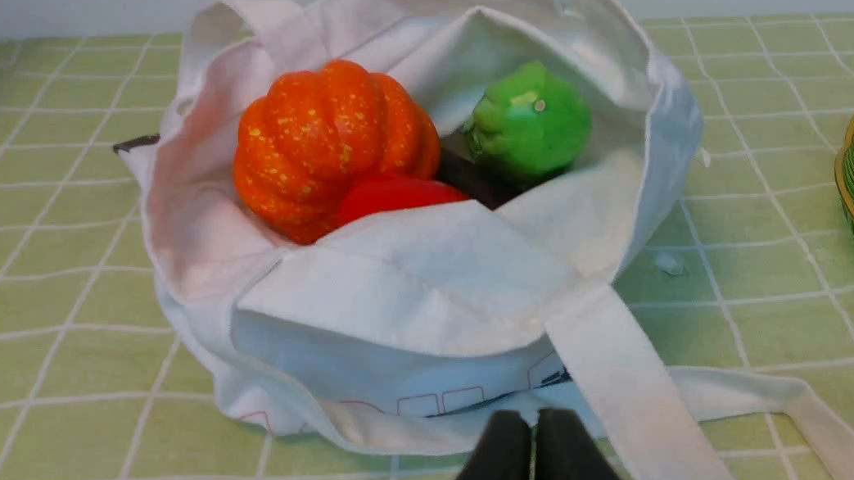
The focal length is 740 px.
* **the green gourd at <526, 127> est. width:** 4.6 centimetres
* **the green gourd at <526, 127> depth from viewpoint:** 28.9 centimetres
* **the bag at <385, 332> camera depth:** 23.2 centimetres
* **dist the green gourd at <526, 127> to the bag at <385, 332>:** 10.5 centimetres
